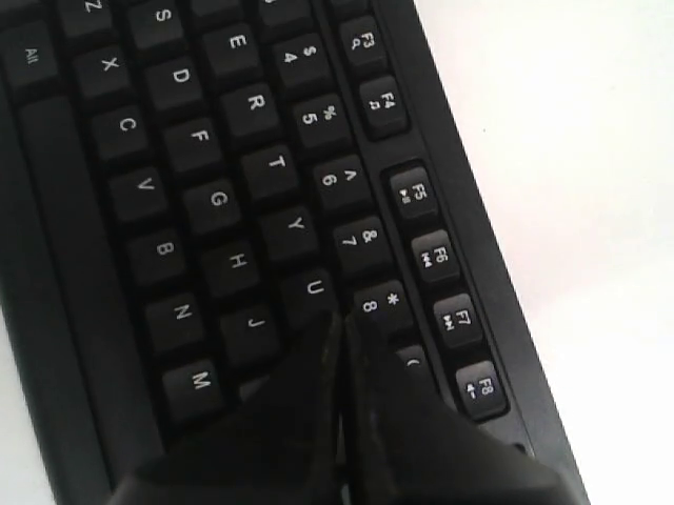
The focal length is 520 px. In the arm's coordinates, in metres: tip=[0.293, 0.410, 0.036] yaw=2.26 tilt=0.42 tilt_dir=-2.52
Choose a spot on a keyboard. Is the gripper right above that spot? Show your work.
Keyboard: at (237, 178)
Going straight down, the gripper lands at: (337, 356)
Error right in the image ~ -0.030 m
Error up in the image ~ 0.052 m
Image right, in the arm's axes = (cos(yaw), sin(yaw)) = (cos(2.26), sin(2.26)) = (-0.636, 0.772)
Image up, in the arm's axes = (-sin(yaw), cos(yaw)) = (-0.772, -0.636)
Move = error right * image right + error up * image up = -0.030 * (-0.636, 0.772) + 0.052 * (-0.772, -0.636) = (-0.021, -0.056) m
New position = tip + move = (0.293, 0.410) + (-0.021, -0.056) = (0.272, 0.354) m
Distance to move = sqrt((-0.021)**2 + (-0.056)**2) = 0.060 m
Lined up (within 0.02 m)? 0.060 >= 0.02, so no
